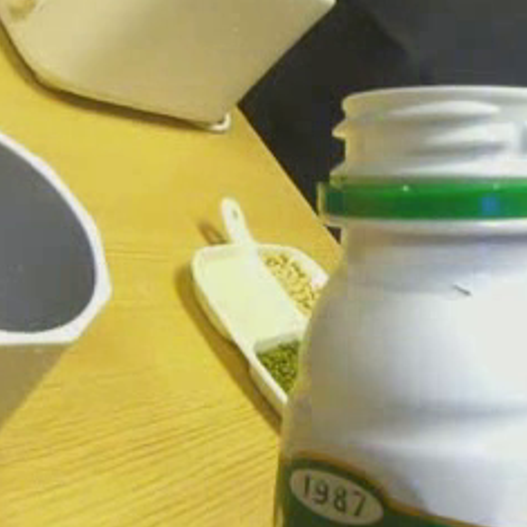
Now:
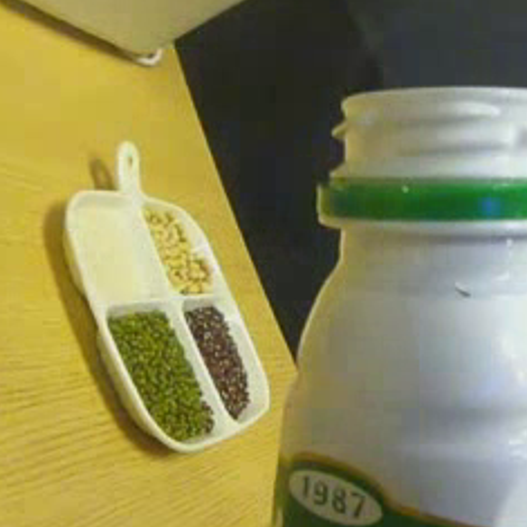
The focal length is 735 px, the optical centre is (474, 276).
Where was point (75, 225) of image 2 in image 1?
[203, 279]
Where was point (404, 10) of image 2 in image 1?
[438, 18]
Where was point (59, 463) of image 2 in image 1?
[255, 480]
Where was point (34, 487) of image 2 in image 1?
[238, 504]
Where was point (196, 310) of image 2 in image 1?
hidden
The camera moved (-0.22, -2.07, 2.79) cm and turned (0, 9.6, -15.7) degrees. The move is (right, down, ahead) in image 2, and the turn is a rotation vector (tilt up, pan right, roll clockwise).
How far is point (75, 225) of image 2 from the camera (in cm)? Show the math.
Match in image 1: (203, 279)
Lens distortion: too large to triangulate
Depth by eye ≈ 36.5 cm
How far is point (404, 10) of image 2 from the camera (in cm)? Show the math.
Match in image 1: (438, 18)
Lens distortion: too large to triangulate
Depth by eye ≈ 73.8 cm
